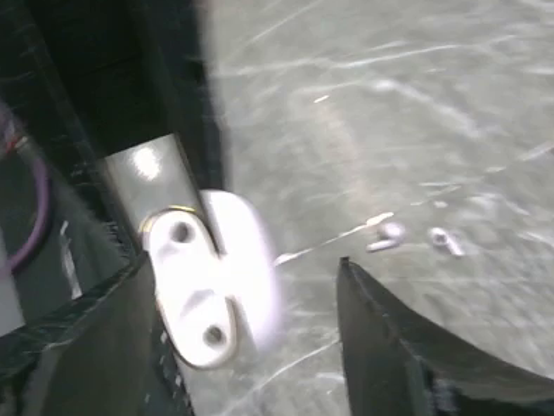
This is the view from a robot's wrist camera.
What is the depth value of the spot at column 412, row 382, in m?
Roughly 0.076 meters.
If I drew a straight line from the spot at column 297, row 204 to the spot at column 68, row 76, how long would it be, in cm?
Roughly 31.6 centimeters.
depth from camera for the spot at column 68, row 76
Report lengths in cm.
Roughly 18.5 centimeters.
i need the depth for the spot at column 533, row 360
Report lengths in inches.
Roughly 16.8 inches.
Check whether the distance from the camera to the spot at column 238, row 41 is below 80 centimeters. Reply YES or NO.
YES.
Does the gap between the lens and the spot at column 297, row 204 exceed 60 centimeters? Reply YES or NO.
NO.
